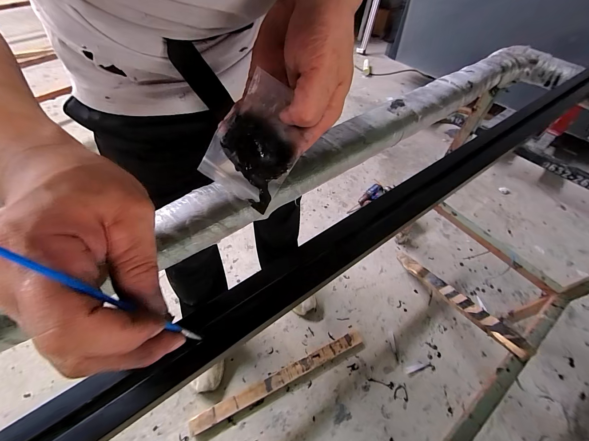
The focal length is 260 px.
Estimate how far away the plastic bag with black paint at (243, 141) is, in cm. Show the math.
Opposite edges: (292, 91), (226, 189)
Actual span ~ 10.1 cm
Apparent span = sqrt((292 - 226)**2 + (189 - 91)**2) = 118 px
Depth = focal length * actual span / apparent span = 260 * 10.1 / 118 = 22.3 cm
